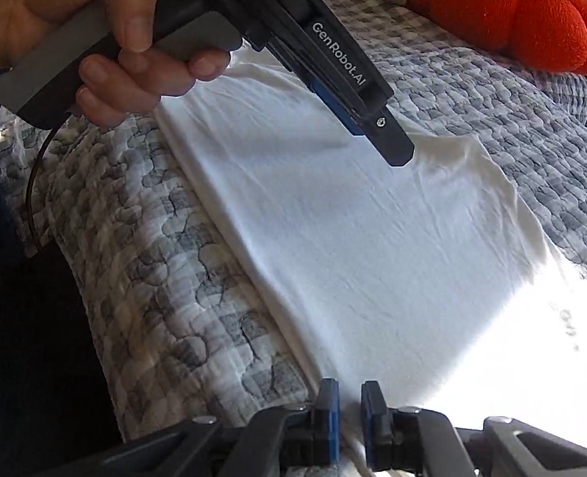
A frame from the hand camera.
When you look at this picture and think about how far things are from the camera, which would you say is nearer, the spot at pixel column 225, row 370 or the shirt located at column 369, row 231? The closer one is the spot at pixel column 225, row 370.
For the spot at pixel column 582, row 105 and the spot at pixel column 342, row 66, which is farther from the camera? The spot at pixel column 582, row 105, it's more distant.
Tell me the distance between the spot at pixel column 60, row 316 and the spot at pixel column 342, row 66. The distance is about 260 millimeters.
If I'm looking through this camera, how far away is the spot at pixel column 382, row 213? That's 237 millimeters.
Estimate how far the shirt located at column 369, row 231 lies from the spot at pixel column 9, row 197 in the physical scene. About 331 millimeters apart.
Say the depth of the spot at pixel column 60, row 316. Looks like 276 millimeters.
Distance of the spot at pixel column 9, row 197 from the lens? That's 326 millimeters.
